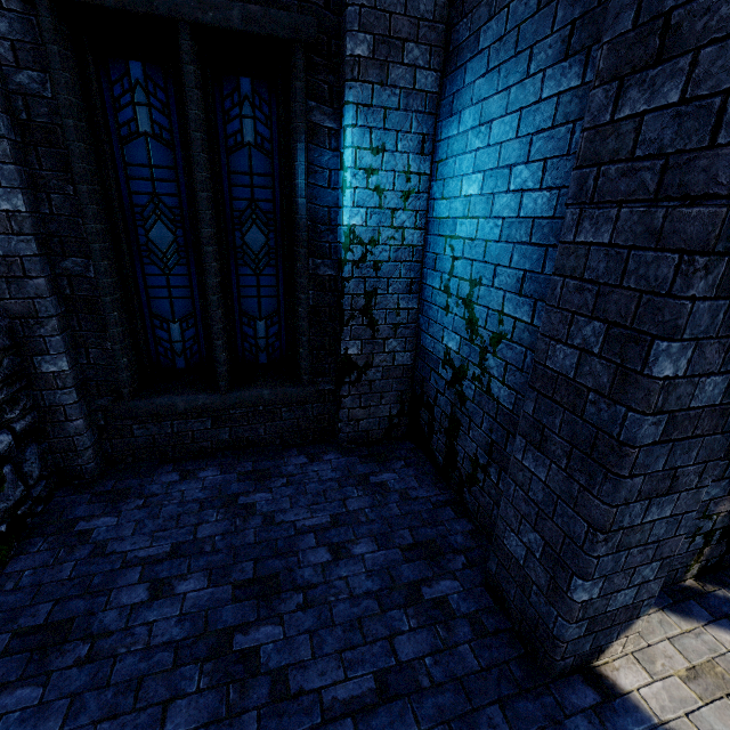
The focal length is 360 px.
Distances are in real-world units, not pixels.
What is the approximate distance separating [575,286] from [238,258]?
3.62 metres

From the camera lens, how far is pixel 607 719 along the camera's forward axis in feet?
7.62

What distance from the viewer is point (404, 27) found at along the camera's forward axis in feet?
11.3

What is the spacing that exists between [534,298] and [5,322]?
15.2 feet

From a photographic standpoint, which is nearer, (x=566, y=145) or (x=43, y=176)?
(x=566, y=145)

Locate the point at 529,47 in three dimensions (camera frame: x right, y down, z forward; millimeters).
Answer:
(1212, -2336, 2684)

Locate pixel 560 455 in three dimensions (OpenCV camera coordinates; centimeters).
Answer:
(122, 56, 227)

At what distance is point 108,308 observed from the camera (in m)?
3.74

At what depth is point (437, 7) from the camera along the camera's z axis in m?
3.47

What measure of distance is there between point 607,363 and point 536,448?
0.80 m

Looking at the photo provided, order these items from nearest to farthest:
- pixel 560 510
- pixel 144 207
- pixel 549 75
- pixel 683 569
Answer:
pixel 560 510 < pixel 549 75 < pixel 683 569 < pixel 144 207

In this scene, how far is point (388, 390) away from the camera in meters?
4.86

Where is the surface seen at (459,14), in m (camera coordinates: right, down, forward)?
(0.90, -3.37, 3.50)

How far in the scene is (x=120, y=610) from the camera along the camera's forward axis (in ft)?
9.27

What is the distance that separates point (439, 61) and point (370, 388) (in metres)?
3.58

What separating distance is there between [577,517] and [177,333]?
442cm

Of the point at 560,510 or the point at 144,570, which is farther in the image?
the point at 144,570

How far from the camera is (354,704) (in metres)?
2.34

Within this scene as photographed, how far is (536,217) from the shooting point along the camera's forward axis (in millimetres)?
2727

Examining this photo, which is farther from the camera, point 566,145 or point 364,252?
point 364,252

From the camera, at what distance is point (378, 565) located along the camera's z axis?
3.30 m

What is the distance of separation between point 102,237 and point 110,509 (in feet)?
9.02

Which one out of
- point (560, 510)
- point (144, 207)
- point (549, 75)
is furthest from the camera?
point (144, 207)
